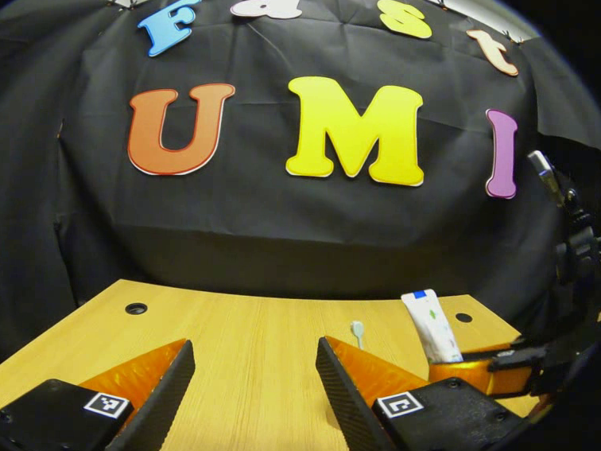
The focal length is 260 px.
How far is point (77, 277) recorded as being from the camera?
49.9 cm

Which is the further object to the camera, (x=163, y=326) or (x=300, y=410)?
(x=163, y=326)

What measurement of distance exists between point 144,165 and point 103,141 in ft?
0.516

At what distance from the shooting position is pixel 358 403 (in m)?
0.075

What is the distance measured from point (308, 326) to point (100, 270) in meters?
0.575

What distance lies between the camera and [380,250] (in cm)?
59.7

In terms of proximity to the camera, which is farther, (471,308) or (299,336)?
(471,308)

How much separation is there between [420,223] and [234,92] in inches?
23.19

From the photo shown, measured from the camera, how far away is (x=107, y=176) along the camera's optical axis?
498mm

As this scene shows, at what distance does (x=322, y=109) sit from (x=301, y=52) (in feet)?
0.655

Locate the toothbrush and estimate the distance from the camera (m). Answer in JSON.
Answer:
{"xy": [357, 332], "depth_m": 0.458}

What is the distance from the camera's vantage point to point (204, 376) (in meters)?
0.287

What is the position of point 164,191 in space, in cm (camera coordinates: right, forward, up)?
(-31.4, 53.0, 9.6)

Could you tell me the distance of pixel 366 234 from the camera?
1.923 feet

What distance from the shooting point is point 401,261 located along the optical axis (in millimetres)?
609

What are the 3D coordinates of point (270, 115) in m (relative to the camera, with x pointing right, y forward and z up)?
(-0.061, 0.545, 0.294)

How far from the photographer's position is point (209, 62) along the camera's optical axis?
1.713 feet

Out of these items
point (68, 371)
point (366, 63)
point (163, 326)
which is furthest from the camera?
point (366, 63)
